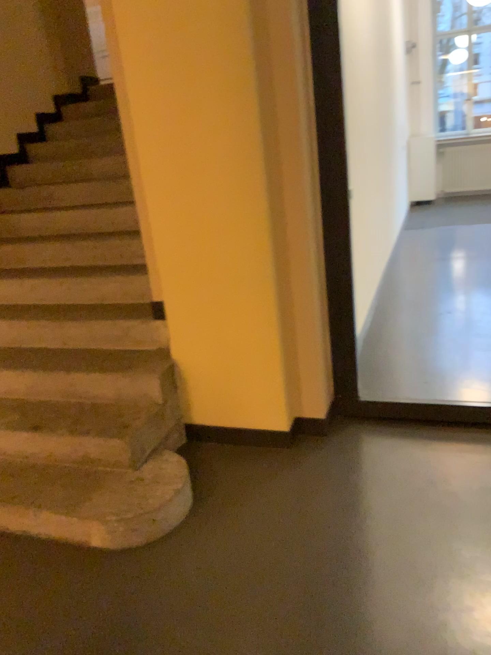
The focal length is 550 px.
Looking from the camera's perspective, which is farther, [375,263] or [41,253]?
[375,263]

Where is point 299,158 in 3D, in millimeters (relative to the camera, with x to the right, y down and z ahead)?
(225, -664, 2258)

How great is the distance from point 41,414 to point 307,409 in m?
1.27

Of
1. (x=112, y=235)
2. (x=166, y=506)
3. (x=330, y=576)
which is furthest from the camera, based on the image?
(x=112, y=235)

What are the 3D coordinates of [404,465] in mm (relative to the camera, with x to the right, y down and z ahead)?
(688, 626, 2365)

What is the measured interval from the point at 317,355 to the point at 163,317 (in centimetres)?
74

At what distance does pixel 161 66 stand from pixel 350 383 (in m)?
1.71

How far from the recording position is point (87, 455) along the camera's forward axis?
239 centimetres

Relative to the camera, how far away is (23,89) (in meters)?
4.63

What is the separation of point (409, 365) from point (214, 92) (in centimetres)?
194

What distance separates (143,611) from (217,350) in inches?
44.7

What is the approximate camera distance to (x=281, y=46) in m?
2.15

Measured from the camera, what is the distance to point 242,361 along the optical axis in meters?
2.53

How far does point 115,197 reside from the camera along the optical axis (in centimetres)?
388

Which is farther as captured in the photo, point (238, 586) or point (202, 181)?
point (202, 181)

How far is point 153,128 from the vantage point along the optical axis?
230cm

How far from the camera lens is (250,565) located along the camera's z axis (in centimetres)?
192

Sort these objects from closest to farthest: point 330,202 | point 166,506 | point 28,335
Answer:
point 166,506 < point 330,202 < point 28,335

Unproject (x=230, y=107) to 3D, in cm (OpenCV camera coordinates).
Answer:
(-6, -84, 216)

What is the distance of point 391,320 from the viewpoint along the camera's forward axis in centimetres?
406

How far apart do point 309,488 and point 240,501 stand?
29 cm

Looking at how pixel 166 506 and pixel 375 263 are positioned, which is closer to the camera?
pixel 166 506

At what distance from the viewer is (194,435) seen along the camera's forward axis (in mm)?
2729
